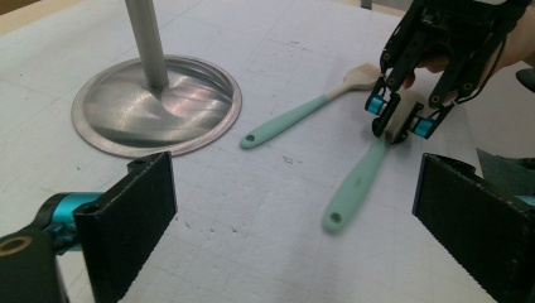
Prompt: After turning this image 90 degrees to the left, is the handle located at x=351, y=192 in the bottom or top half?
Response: Top.

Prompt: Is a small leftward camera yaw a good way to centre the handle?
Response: No.

